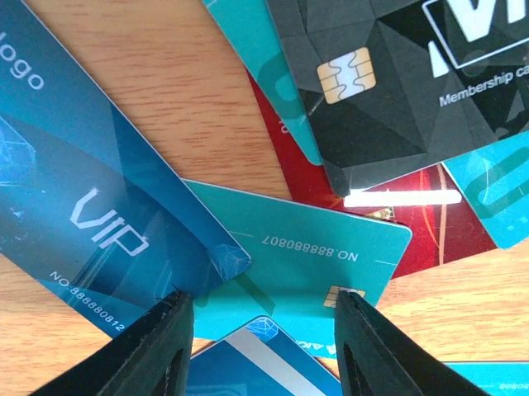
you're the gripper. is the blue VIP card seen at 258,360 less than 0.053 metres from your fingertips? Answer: yes
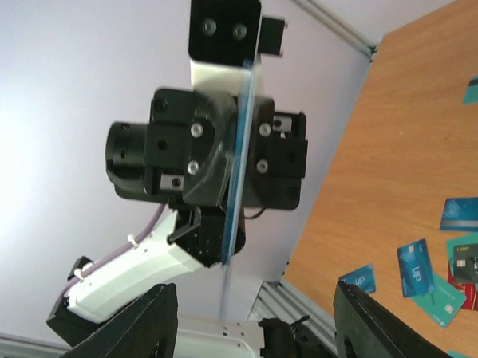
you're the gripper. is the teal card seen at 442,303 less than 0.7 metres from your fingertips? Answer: yes
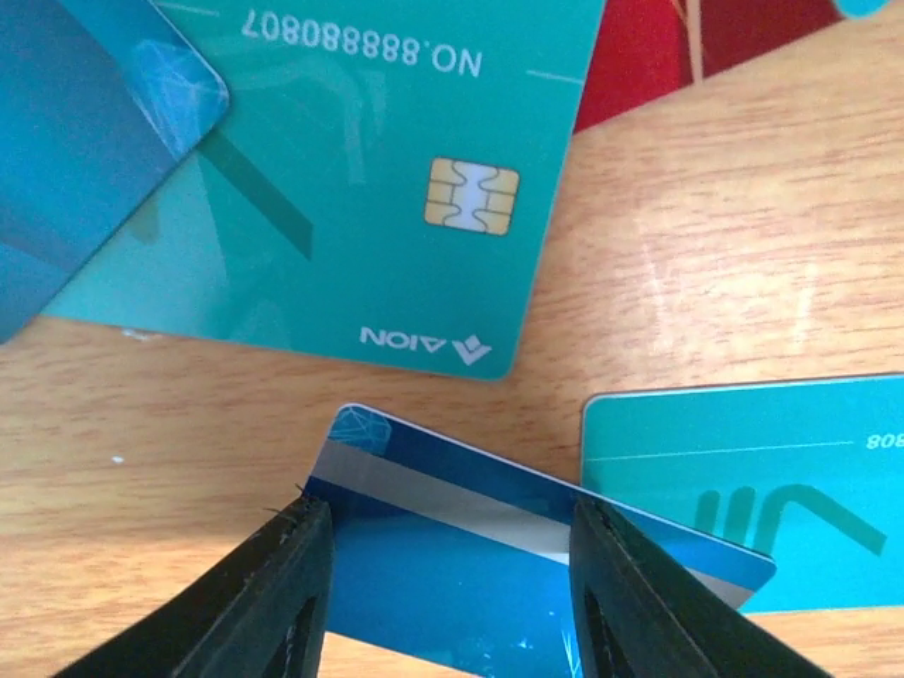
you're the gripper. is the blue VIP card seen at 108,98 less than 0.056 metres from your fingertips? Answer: no
